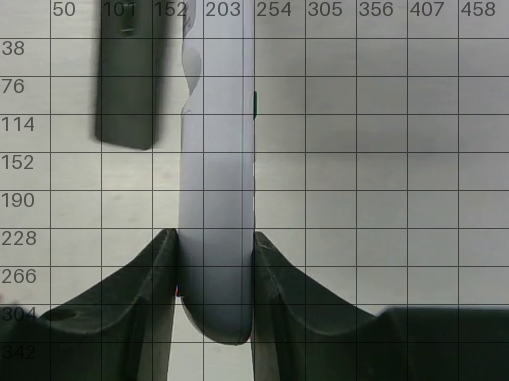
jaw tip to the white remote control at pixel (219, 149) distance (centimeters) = 4.3
